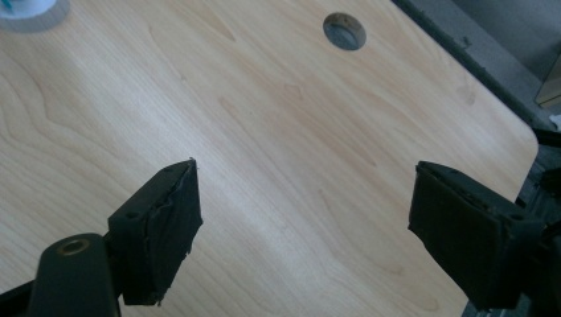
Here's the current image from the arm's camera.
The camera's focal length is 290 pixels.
### Assess if point 259,152 is at a larger distance from the camera than point 527,97.
No

### Assess if point 183,60 is at a larger distance from the camera than point 379,90.
No

### Distance of point 363,246 from the lens? (in inches)
Approximately 9.5 inches.

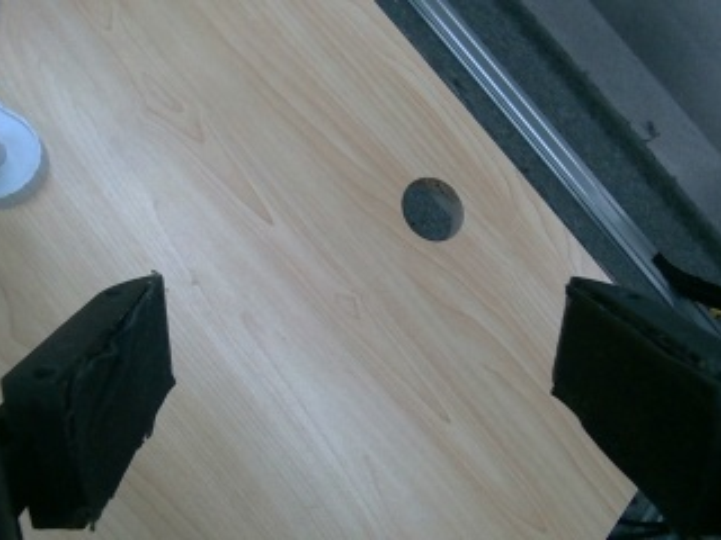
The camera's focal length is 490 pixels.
### Assess if point 402,493 is at a larger distance from the camera than point 562,120.
No

### Assess if point 271,473 is at a larger distance from the camera than point 343,210.
No

### Distance of point 203,23 from the lens? (in inches)
Approximately 13.2 inches.

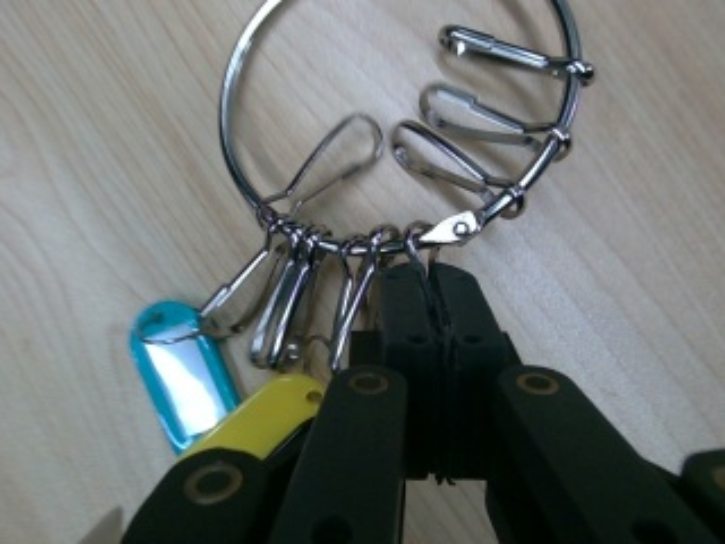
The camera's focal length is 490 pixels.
### Distance of point 116,109 from the lens? (in inches)
Approximately 5.3 inches.

